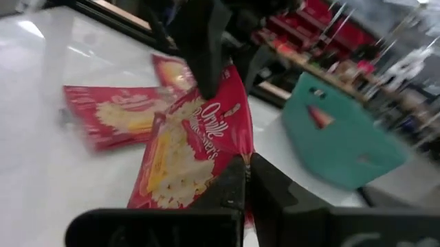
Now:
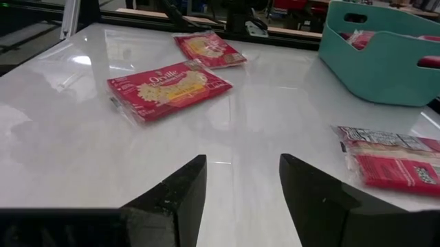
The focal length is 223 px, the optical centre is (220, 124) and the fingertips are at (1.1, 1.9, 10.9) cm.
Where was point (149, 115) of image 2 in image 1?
[102, 143]
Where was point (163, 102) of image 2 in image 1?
[123, 131]
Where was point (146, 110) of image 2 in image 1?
[101, 136]
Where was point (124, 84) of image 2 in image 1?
[82, 96]
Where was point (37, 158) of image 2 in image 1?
out of view
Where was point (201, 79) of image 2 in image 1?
[169, 113]
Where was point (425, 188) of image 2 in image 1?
out of view
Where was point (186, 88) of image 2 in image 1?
[151, 120]
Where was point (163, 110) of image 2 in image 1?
[118, 140]
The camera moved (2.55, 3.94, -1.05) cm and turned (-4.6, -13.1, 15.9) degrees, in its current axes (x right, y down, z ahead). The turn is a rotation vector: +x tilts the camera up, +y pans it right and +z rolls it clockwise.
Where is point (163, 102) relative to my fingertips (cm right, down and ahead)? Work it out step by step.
Same point in image 1: (123, 131)
Lens distortion: small
Without the rotation = (123, 131) rotated by (4.6, 13.1, -15.9) degrees = (181, 131)
Disparity in y = 131 − 102 = 29 px
Pixels from centre = 131 − 124 = 7 px
Depth = (focal length × move down − pixels from centre × move ahead) / disparity = (223 × 3.94 − 7 × (-1.05)) / 29 = (878.62 − (-7.35)) / 29 = 885.97 / 29 = 30.6 cm
Right of the camera = (x − centre x) × depth / focal length = (163 − 220) × 30.6 / 223 = -7.8 cm
Down from the camera = (y − centre y) × depth / focal length = (102 − 124) × 30.6 / 223 = -3.0 cm
From the fingertips = (right, down, depth) − fingertips = (-7.8, -3.0, 30.6) − (1.1, 1.9, 10.9) = (-8.9, -4.9, 19.7) cm
Between the fingers? no
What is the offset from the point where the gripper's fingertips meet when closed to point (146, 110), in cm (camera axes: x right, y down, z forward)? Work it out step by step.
Same point in image 1: (101, 136)
Lens distortion: small
Without the rotation = (101, 136) rotated by (4.6, 13.1, -15.9) degrees = (165, 141)
Disparity in y = 141 − 110 = 31 px
Pixels from centre = 141 − 124 = 17 px
Depth = (focal length × move down − pixels from centre × move ahead) / disparity = (223 × 3.94 − 17 × (-1.05)) / 31 = (878.62 − (-17.85)) / 31 = 896.47 / 31 = 28.9 cm
Right of the camera = (x − centre x) × depth / focal length = (146 − 220) × 28.9 / 223 = -9.6 cm
Down from the camera = (y − centre y) × depth / focal length = (110 − 124) × 28.9 / 223 = -1.8 cm
From the fingertips = (right, down, depth) − fingertips = (-9.6, -1.8, 28.9) − (1.1, 1.9, 10.9) = (-10.7, -3.7, 18.0) cm
Between the fingers? no
